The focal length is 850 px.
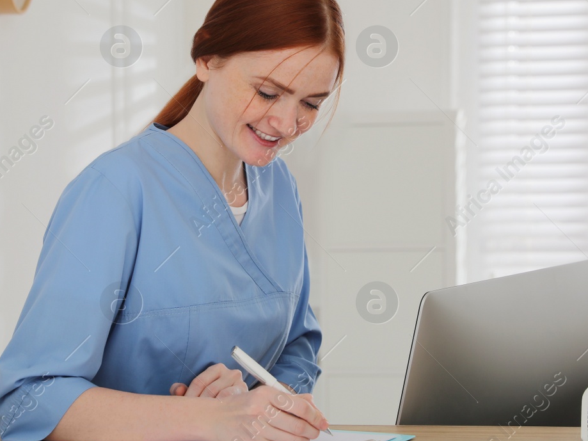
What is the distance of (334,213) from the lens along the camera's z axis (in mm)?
3203

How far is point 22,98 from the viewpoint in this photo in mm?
2279

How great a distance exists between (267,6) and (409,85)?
2.49m

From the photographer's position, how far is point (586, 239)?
3775 mm

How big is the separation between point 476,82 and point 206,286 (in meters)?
2.74

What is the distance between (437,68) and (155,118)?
2.42 metres

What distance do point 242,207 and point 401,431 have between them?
0.50 meters

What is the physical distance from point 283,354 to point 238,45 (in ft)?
1.89

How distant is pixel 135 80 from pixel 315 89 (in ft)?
6.70

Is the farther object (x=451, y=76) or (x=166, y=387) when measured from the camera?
(x=451, y=76)

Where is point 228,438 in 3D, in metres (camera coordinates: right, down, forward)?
(-0.08, 0.26, 1.02)

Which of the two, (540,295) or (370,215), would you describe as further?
(370,215)

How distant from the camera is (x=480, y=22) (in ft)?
12.4

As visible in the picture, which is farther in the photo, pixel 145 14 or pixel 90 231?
pixel 145 14

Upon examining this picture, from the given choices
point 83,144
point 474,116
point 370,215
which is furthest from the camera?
point 474,116

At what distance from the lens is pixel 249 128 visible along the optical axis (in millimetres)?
1344

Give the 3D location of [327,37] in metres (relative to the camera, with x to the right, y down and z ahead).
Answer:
(0.05, -0.28, 1.31)

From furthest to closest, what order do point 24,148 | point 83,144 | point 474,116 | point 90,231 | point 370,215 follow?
point 474,116
point 370,215
point 83,144
point 24,148
point 90,231

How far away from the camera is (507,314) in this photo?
1.23 meters

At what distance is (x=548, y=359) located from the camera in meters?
1.32

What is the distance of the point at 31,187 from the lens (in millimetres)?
2359

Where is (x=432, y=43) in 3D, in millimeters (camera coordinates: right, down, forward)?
(598, -766, 3684)

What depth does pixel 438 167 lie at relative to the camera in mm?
3161
